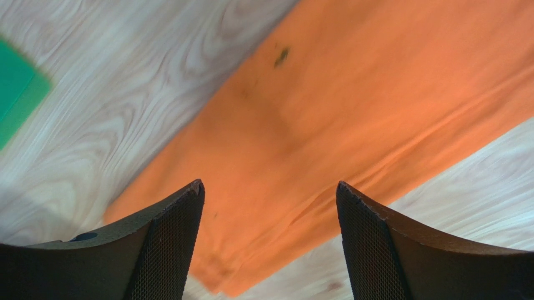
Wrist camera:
Input: How far forward must the end effector still travel before its fingertips draw level with the orange t-shirt seen at (x=351, y=106)?
Output: 6.3 cm or so.
Input: Would the gripper have to move left or right to meet the orange t-shirt seen at (x=351, y=106)?
Output: My answer: right.
